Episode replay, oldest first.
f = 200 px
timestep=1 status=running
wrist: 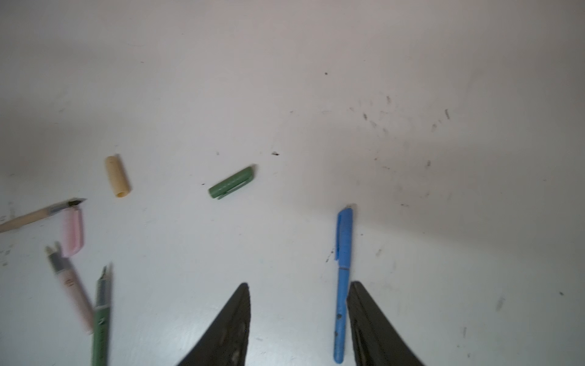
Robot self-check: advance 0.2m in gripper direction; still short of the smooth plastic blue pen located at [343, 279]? no
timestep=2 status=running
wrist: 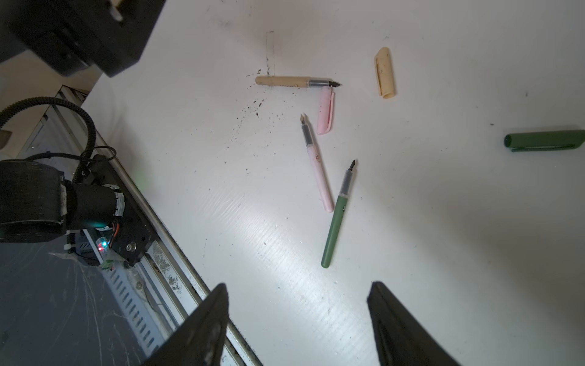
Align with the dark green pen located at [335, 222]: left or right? right
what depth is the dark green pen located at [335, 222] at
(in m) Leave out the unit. 0.238
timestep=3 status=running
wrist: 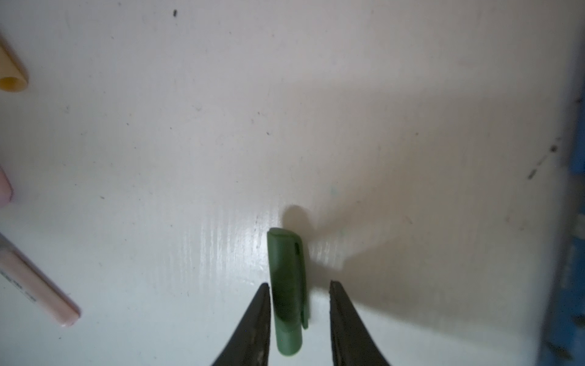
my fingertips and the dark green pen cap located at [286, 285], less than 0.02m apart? yes
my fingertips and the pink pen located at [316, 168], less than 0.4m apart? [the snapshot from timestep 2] yes
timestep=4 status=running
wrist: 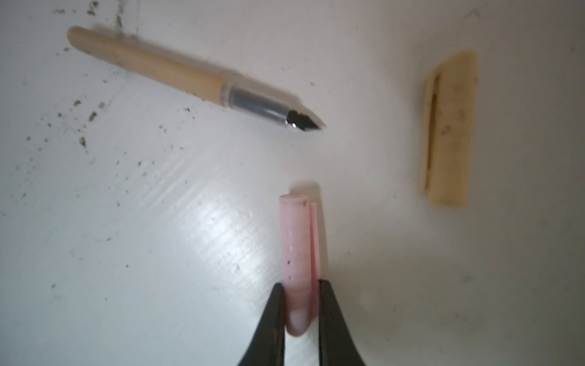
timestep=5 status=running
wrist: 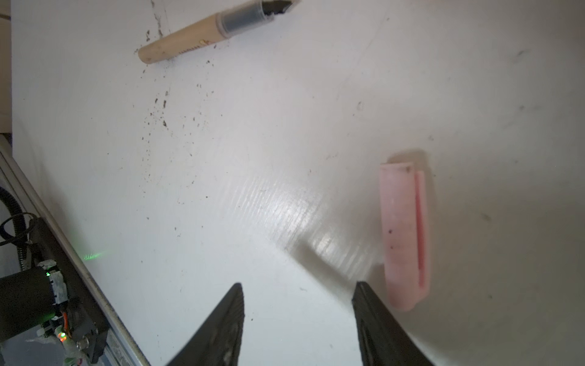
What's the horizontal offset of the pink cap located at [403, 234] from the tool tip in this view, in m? 0.047 to the right
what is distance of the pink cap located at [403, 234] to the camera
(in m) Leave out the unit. 0.091
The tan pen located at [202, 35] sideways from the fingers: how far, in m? 0.055 to the left
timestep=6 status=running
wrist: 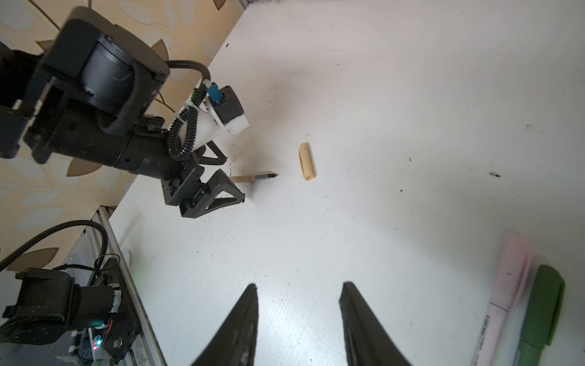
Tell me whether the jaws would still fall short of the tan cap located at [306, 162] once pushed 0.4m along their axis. no
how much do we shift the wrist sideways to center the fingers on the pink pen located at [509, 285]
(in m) 0.184 to the right
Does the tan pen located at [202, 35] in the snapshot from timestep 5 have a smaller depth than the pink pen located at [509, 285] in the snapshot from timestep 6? yes
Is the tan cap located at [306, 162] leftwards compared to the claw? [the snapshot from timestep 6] no
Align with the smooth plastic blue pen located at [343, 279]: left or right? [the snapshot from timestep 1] right
